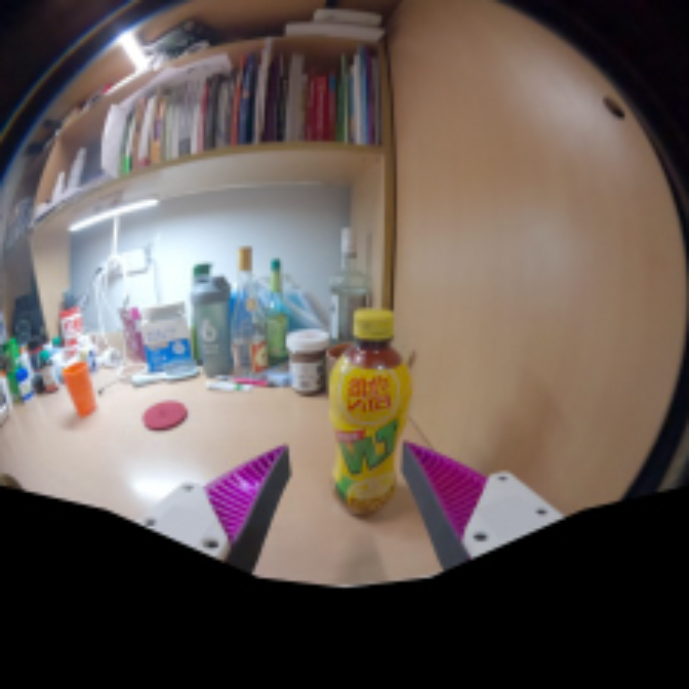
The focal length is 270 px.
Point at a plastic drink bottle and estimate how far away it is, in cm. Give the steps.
Location: (370, 413)
Edge pixels: (330, 412), (404, 412)
Apparent size = 404 - 330 = 74 px
True size ≈ 5.9 cm
Depth = focal length · true size / apparent size = 270 · 5.9 / 74 = 21.5 cm
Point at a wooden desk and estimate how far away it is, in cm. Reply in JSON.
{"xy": [186, 462], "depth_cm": 28.8}
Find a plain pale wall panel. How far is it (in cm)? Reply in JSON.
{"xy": [524, 216], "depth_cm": 17.7}
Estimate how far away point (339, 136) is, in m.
0.41
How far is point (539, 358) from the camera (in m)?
0.18
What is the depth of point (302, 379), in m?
0.49
